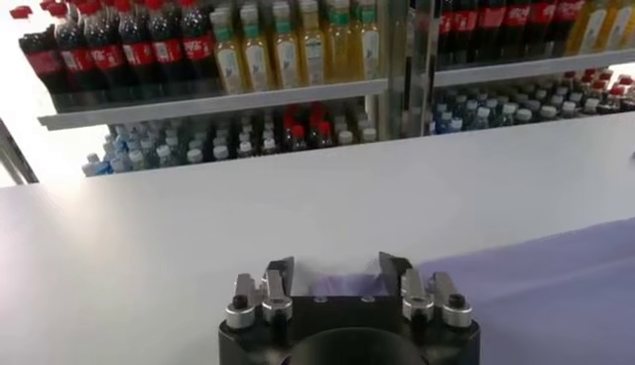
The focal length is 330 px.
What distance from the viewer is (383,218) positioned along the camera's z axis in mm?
273

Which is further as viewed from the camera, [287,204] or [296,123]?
[296,123]

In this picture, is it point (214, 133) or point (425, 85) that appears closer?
point (425, 85)

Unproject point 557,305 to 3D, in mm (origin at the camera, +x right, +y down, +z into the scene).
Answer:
(142, 70, 192)

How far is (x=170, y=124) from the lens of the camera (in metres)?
1.049

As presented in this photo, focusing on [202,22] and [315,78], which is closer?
[202,22]

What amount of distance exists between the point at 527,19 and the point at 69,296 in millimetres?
1101

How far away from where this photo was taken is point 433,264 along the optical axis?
0.739 feet

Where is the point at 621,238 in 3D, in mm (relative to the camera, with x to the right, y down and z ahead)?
(218, 36, 233)

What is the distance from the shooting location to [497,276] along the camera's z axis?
214mm

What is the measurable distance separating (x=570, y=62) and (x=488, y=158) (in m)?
0.826

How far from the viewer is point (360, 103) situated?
1115 millimetres

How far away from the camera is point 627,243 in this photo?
0.228m

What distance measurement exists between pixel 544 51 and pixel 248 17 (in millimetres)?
813

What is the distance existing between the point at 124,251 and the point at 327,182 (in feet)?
0.608

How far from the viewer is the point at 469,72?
882 millimetres

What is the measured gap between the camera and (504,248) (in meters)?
0.233
